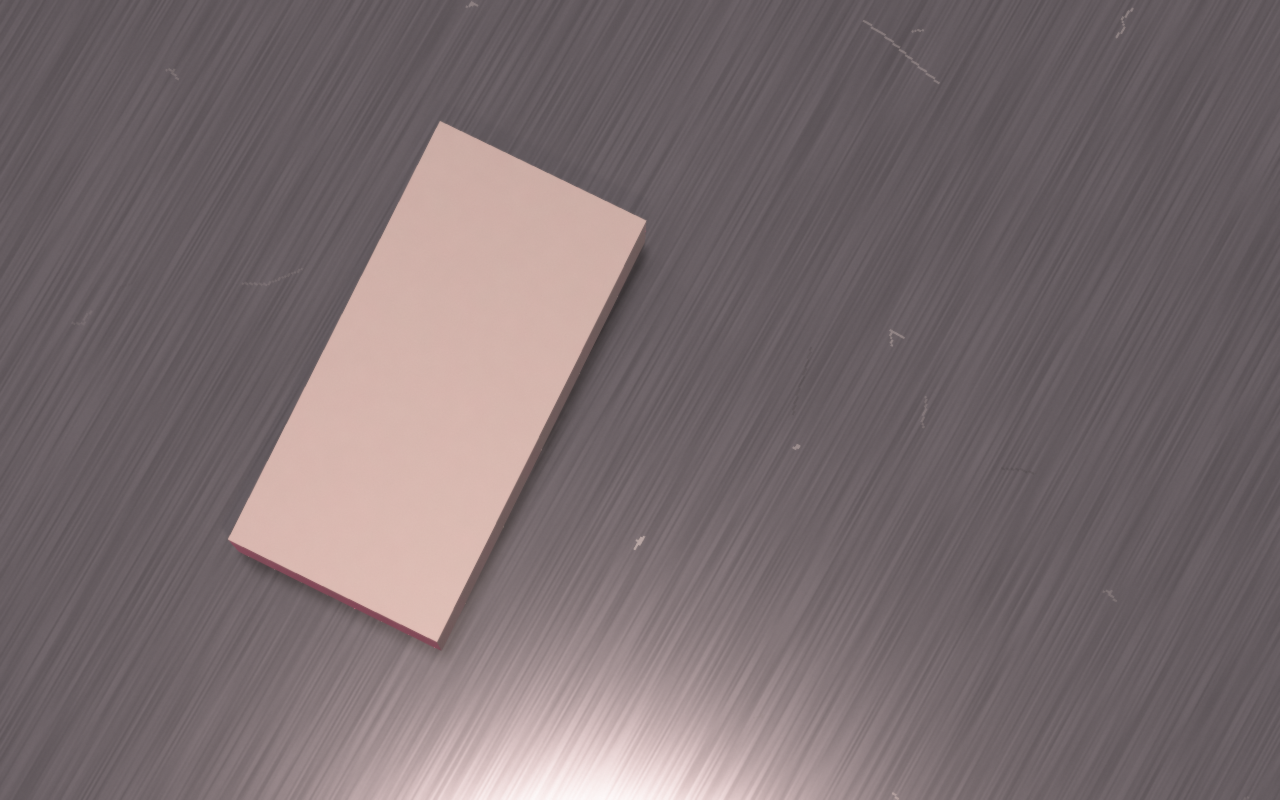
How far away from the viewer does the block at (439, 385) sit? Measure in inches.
approx. 33.5 inches
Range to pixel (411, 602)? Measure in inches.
approx. 33.2 inches
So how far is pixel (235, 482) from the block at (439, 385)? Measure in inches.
approx. 2.2 inches
